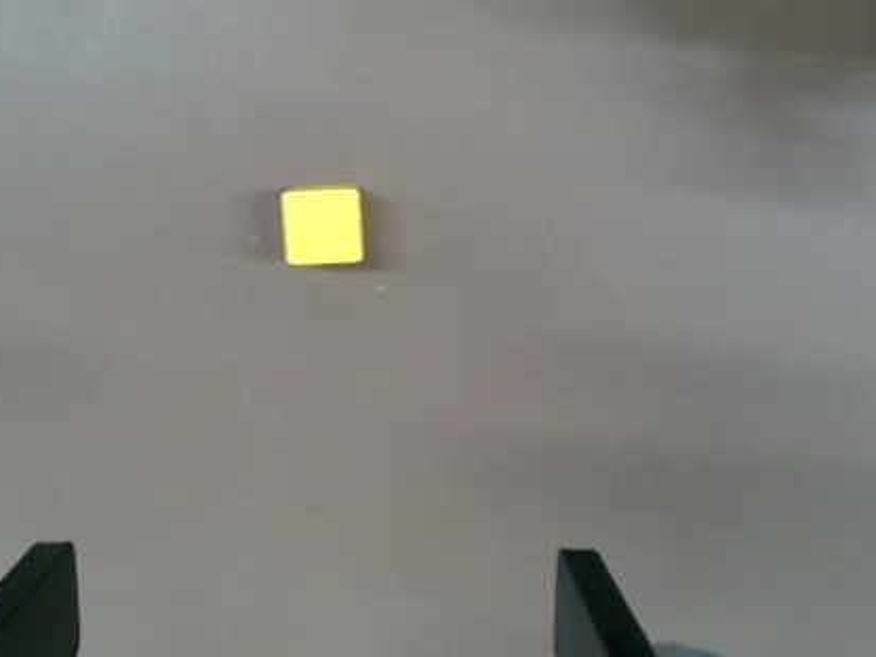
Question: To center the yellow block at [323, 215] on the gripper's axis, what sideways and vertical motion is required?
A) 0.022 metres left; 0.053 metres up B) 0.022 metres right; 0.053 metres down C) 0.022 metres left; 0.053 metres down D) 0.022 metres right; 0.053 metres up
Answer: A)

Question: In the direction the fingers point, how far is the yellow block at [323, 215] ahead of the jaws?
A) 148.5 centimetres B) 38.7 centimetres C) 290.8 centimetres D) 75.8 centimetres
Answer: B)

